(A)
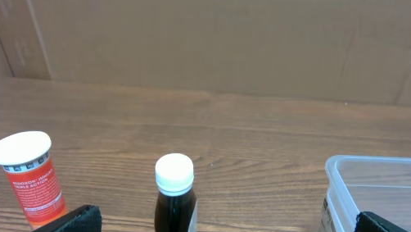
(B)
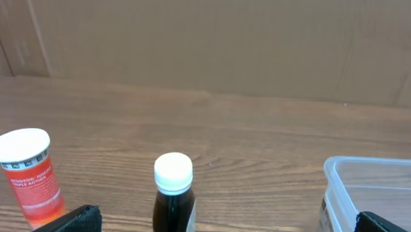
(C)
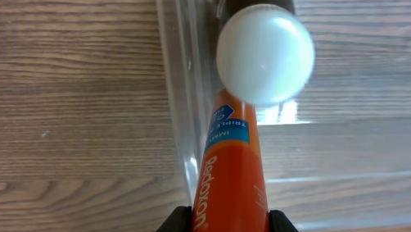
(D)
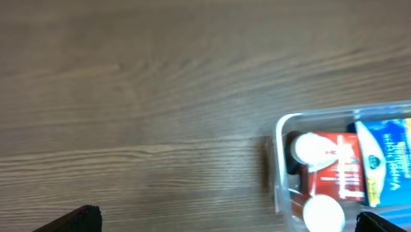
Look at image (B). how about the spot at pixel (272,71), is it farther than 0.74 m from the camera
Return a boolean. false
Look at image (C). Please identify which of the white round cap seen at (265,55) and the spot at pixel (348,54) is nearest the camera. white round cap seen at (265,55)
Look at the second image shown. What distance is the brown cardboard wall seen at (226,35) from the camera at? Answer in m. 0.55
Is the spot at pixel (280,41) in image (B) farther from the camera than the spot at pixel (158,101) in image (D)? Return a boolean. true
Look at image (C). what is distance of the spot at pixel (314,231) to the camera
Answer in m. 0.26
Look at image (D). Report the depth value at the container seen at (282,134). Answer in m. 0.28
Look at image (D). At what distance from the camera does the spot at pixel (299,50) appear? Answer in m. 0.40
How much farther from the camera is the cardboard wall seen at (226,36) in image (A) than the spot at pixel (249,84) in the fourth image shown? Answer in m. 0.17
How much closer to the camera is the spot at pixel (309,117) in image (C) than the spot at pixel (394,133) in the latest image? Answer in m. 0.12
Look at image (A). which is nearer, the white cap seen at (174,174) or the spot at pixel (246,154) white cap seen at (174,174)
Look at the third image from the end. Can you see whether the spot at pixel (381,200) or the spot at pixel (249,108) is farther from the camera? spot at pixel (249,108)
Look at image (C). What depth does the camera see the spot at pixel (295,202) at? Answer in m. 0.25
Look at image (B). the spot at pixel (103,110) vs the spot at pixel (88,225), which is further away spot at pixel (103,110)
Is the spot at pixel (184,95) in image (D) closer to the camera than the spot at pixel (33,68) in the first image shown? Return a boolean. true
